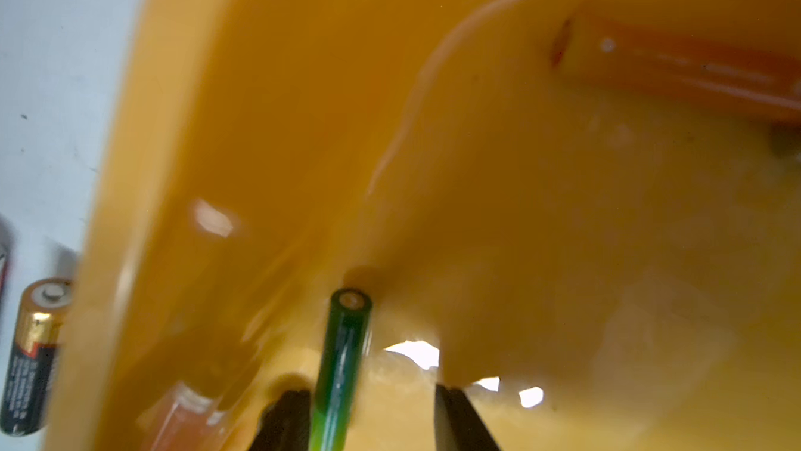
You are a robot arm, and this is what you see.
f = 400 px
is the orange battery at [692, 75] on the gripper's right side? Yes
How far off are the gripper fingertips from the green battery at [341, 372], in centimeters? 1.0 centimetres
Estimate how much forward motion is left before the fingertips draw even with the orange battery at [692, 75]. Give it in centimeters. 1.0 centimetres
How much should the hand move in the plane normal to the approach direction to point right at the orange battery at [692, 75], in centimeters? Right 5.8 centimetres; up 7.2 centimetres
